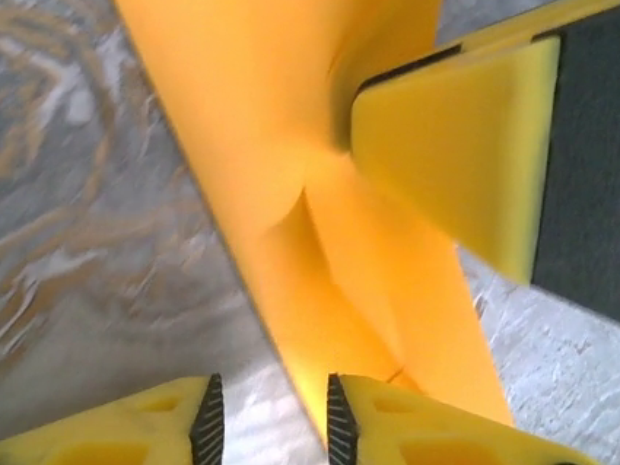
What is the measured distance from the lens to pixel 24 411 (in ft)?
0.253

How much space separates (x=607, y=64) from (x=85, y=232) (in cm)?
7.2

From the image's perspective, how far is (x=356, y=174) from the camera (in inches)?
4.44

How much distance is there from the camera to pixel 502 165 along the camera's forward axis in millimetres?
81

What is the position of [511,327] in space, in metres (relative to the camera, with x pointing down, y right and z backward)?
(0.028, 0.061, -0.180)

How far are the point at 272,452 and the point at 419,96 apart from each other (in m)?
0.073

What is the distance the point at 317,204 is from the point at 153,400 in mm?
47

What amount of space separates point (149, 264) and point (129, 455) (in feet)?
0.094

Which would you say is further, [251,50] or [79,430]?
[251,50]

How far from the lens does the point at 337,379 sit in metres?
0.087

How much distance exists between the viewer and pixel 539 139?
0.078m

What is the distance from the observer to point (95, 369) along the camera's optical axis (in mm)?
84

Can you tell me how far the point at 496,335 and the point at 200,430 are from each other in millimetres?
122

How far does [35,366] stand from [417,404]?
2.06 inches

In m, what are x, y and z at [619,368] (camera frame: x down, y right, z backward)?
(0.058, 0.134, -0.262)

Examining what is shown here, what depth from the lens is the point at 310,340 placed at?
11.5 cm

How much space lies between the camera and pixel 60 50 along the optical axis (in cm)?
7.2

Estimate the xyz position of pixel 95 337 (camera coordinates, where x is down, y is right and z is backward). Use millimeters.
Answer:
(15, -31, -83)

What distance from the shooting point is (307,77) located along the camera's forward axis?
10.2cm
